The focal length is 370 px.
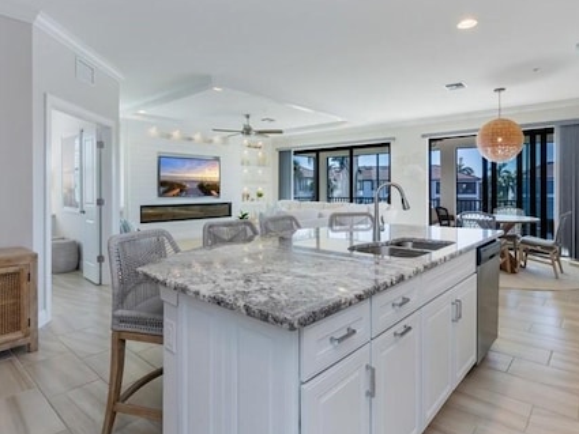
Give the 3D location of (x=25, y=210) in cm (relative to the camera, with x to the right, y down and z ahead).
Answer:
(-220, -7, 319)

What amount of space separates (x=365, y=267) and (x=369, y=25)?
2479 mm

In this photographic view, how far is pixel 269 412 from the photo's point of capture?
116 centimetres

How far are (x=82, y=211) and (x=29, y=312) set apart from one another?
2549 mm

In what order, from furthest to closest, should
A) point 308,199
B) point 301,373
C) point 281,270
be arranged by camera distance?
point 308,199
point 281,270
point 301,373

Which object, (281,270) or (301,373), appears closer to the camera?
(301,373)

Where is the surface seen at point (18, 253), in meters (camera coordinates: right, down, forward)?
(-2.02, 0.27, 2.89)

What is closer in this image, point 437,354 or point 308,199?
point 437,354

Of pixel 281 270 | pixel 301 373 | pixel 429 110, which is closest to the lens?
pixel 301 373

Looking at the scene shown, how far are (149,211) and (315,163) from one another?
452 cm

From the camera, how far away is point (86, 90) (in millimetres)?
3997

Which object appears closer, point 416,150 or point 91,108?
point 91,108

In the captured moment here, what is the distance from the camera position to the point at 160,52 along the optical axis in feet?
12.7

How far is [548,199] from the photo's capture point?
6454 mm

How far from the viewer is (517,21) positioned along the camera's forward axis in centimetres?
302

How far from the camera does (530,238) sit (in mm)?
5155

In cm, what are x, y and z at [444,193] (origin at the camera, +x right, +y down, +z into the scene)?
(349, -53, 812)

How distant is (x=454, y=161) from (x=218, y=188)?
552 cm

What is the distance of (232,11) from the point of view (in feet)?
9.66

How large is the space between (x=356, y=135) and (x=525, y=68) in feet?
15.3

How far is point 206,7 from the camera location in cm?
289

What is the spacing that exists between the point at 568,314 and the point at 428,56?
294cm

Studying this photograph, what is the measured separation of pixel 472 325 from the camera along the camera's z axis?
90.2 inches
